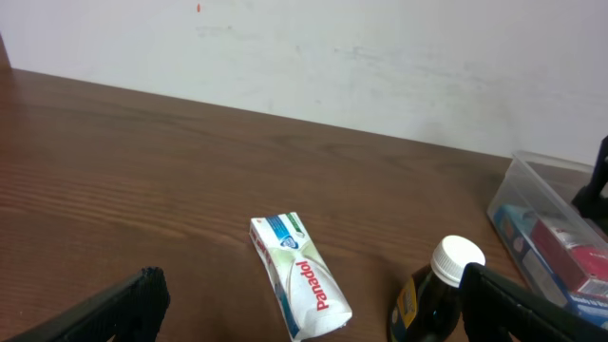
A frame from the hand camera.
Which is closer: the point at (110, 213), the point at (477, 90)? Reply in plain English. the point at (110, 213)
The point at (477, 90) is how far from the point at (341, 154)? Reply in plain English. Just about 0.288m.
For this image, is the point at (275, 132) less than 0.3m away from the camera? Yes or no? no
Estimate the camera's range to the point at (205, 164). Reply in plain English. The camera is 0.437m from the point at (205, 164).
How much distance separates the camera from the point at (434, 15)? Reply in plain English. Approximately 0.508m.
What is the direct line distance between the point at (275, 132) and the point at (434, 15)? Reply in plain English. Just about 0.332m.
